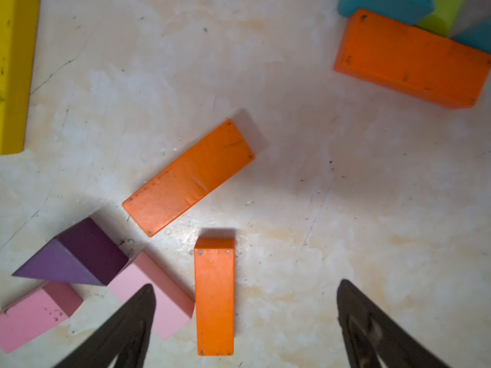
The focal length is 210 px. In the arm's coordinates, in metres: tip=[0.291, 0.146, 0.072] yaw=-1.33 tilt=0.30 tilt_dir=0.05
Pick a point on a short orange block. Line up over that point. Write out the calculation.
Short orange block: pixel (214, 251)
Going straight down, the gripper lands at: (237, 239)
Offset right in the picture ≈ -0.016 m
Offset up in the picture ≈ -0.003 m
Picture right, in the arm's axes = (cos(yaw), sin(yaw)) = (cos(-1.33), sin(-1.33)) = (0.238, -0.971)
Picture up, in the arm's axes = (-sin(yaw), cos(yaw)) = (0.971, 0.238)
Move = offset right × picture right + offset up × picture up = -0.016 × (0.238, -0.971) + (-0.003) × (0.971, 0.238) = (-0.007, 0.015) m
New position = tip + move = (0.291, 0.146) + (-0.007, 0.015) = (0.284, 0.161) m
Length of the move = √((-0.007)² + 0.015²) = 0.017 m
Lined up already (within 0.02 m)? 0.017 < 0.02, so yes
